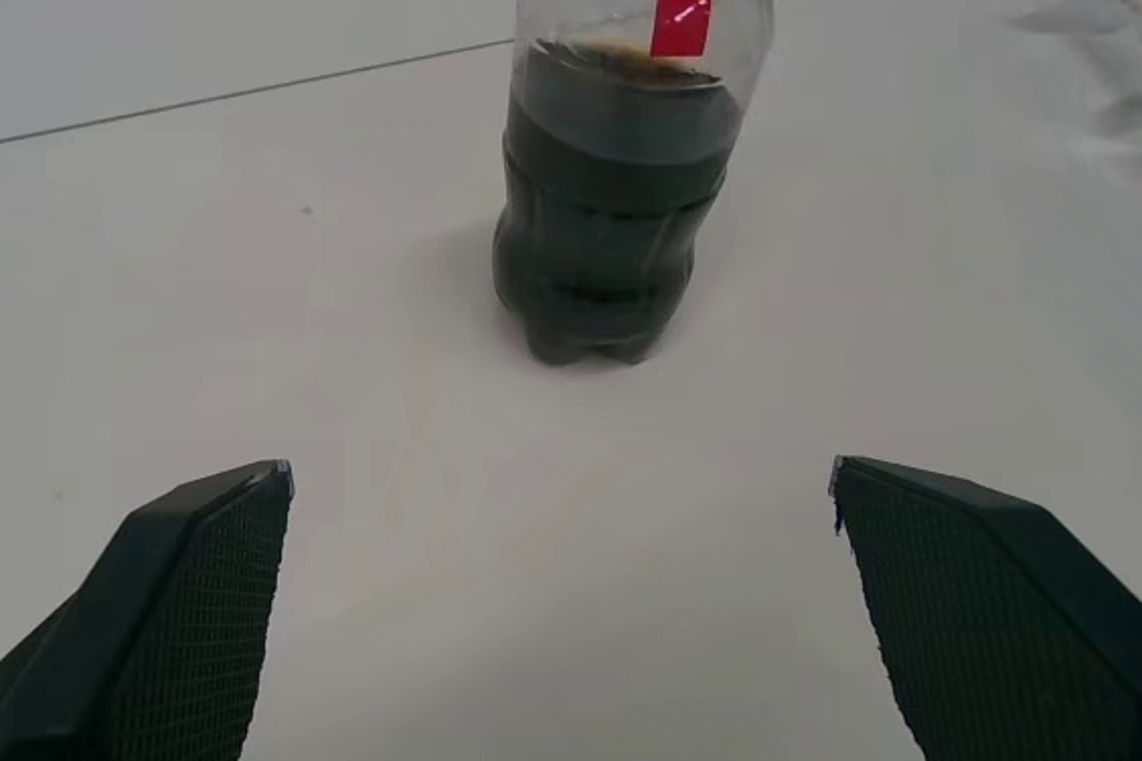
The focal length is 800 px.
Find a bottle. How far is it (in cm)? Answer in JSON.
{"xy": [646, 17], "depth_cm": 16.7}
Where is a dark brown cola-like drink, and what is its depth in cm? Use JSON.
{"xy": [618, 134], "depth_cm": 18.1}
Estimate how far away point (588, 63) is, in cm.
17.4
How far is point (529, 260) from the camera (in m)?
0.219
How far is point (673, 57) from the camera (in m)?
0.170
